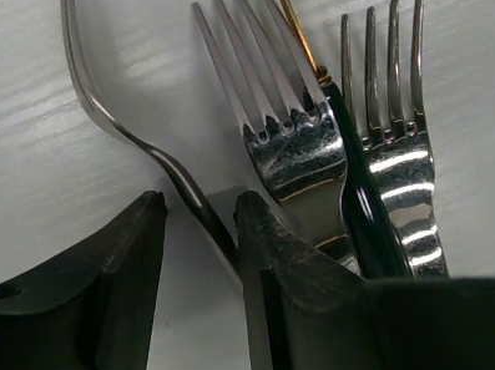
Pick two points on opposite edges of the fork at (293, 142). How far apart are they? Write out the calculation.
True span ≈ 2.5 cm
Edges: (253, 164), (337, 119)
Span in pixels = √((337 − 253)² + (164 − 119)²) = 95 px
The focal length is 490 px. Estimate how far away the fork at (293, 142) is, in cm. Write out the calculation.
Distance = focal length × true span / span in pixels = 490 × 2.5 / 95 = 12.9 cm
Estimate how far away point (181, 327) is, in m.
0.16
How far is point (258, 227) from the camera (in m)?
0.11
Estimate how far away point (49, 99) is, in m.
0.14
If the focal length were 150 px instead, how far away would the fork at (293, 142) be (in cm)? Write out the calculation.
Distance = focal length × true span / span in pixels = 150 × 2.5 / 95 = 3.9 cm
